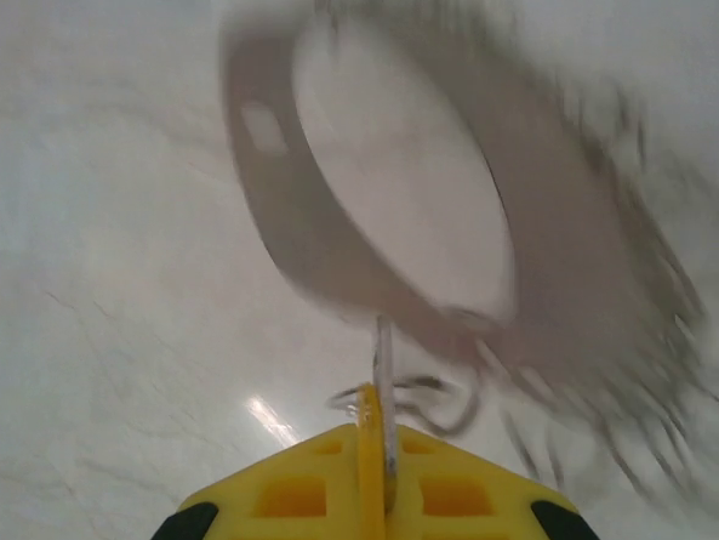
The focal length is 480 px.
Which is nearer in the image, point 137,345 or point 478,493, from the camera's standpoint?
point 478,493

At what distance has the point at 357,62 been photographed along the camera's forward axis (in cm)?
20.8

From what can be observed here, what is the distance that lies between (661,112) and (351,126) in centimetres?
11.8

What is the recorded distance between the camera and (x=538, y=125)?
0.582ft

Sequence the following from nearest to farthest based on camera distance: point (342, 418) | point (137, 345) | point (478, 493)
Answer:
point (478, 493) < point (342, 418) < point (137, 345)

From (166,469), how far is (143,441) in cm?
2.0

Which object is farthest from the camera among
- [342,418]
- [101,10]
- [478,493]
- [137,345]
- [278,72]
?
[101,10]

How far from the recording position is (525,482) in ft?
0.225

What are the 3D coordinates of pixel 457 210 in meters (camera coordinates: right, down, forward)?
(0.039, -0.023, 0.188)

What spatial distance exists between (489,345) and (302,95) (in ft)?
0.452

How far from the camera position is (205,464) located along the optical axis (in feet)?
0.759

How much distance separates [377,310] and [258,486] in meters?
0.133

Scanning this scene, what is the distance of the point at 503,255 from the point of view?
180mm

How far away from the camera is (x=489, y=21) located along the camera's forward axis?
18.6 cm

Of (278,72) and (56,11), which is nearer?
(278,72)

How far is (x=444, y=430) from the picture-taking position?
7.33 inches

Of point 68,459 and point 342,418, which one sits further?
point 68,459

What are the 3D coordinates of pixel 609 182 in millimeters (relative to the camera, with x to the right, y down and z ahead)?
(88, -31, 167)

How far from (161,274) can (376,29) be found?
0.159 m

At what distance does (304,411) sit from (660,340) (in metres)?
0.142

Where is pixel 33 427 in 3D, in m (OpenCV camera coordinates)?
(-0.194, 0.094, 0.283)

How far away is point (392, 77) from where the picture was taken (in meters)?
0.202

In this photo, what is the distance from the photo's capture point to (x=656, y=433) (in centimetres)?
15.8
